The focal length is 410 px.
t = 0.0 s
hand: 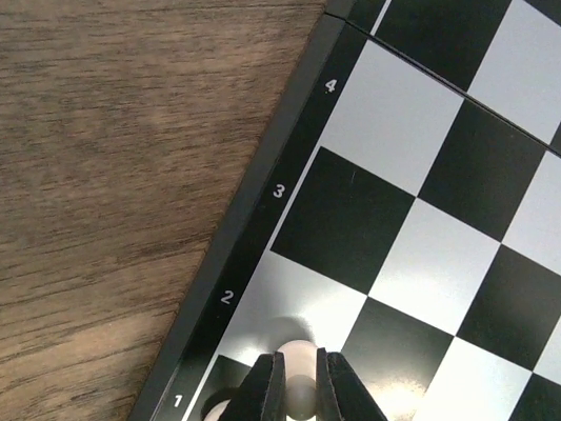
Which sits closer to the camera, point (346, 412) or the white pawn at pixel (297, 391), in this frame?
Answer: point (346, 412)
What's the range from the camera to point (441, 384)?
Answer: 12 cm
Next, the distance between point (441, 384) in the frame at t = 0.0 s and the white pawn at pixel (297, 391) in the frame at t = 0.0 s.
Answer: 5 cm
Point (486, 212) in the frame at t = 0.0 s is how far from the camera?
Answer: 12 cm
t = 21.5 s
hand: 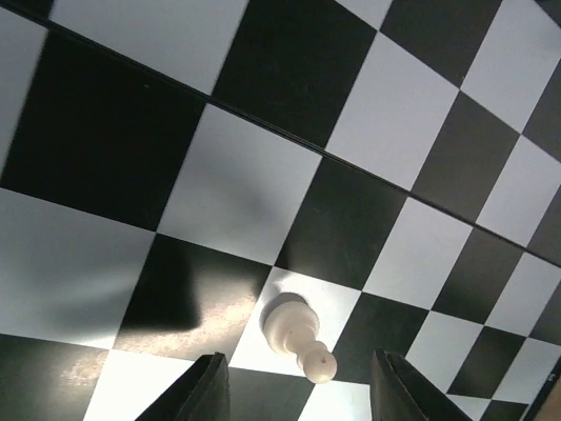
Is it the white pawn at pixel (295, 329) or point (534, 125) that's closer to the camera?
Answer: the white pawn at pixel (295, 329)
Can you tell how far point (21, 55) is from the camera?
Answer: 8 cm
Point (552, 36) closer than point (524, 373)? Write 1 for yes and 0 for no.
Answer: 1
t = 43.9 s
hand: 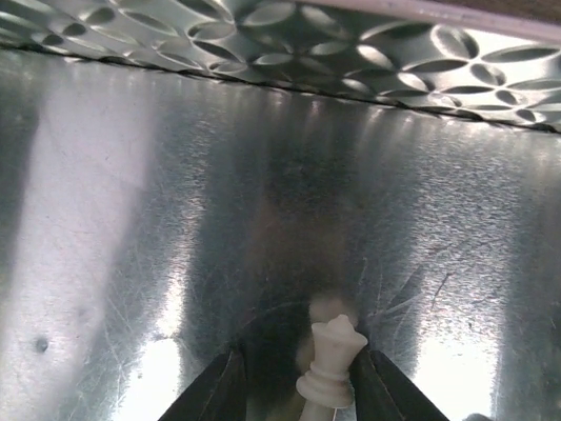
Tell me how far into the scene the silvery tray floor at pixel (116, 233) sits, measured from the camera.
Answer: 10 cm
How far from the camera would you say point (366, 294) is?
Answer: 10 cm
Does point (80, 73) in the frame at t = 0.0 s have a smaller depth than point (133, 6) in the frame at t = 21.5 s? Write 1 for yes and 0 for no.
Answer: 0
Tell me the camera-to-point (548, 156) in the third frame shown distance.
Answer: 9 cm
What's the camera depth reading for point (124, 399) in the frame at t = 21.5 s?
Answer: 11 cm
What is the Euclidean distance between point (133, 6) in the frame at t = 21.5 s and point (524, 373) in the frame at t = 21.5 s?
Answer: 20 cm
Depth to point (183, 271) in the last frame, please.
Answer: 10 cm
